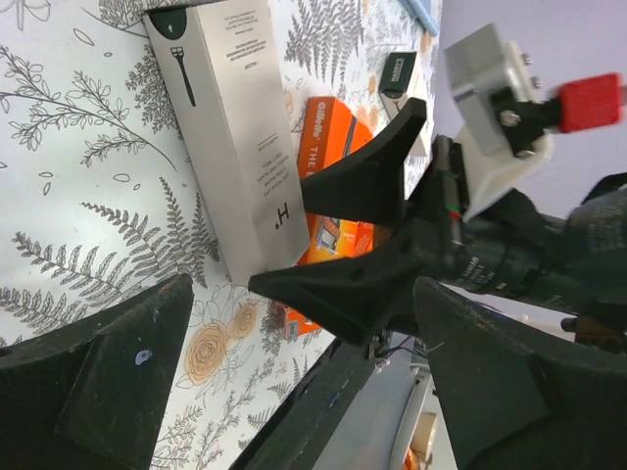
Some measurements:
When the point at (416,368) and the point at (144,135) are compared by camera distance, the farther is the point at (416,368).
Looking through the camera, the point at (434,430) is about 94.7 centimetres away.
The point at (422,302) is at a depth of 14.0 centimetres.
